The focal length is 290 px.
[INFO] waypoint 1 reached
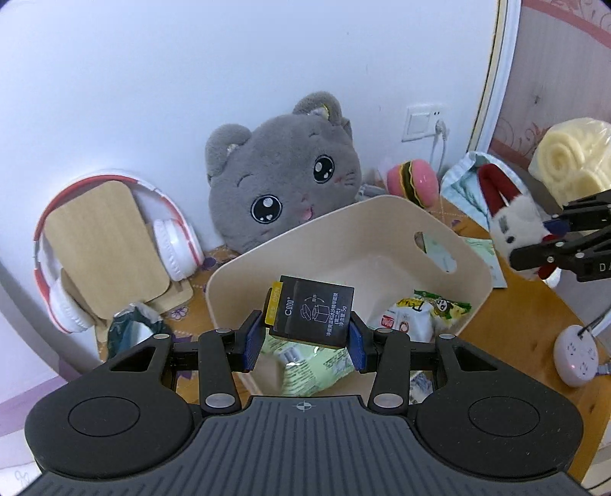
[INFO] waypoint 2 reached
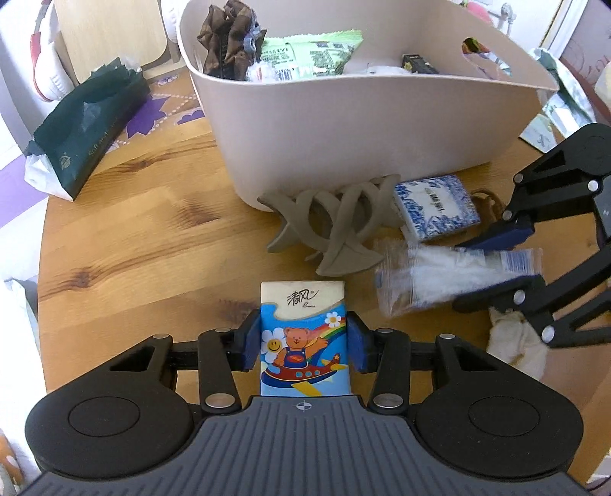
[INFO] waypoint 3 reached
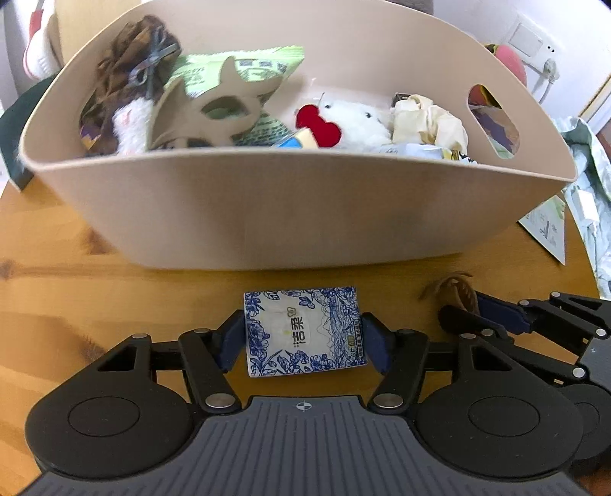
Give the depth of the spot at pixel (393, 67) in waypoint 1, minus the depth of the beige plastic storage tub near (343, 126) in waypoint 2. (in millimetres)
305 millimeters.
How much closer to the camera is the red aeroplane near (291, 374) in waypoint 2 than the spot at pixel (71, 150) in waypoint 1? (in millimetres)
112 millimeters.
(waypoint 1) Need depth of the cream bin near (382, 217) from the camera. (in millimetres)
396 millimeters.
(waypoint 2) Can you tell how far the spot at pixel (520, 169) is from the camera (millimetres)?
244 millimeters.
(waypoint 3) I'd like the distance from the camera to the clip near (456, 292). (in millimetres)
173 millimeters.
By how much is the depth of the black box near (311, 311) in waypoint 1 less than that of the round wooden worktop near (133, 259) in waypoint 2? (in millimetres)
55 millimeters.
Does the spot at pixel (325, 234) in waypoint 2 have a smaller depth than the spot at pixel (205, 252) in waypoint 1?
Yes.
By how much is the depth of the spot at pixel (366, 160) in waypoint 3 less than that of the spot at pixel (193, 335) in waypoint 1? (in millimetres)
284 millimeters.
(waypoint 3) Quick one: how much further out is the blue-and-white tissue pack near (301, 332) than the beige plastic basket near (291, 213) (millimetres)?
28 millimeters.
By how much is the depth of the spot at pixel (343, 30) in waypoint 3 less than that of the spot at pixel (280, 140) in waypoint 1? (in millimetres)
160 millimeters.
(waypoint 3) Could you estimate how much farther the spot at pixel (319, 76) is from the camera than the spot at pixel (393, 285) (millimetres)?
50 millimeters.
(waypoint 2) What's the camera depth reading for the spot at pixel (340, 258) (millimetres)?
153 millimeters.
